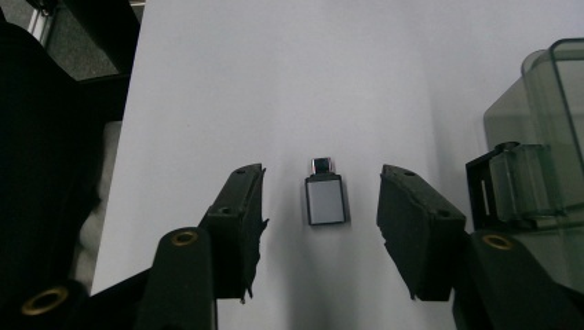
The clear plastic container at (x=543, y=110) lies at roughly 8.4 centimetres from the camera.
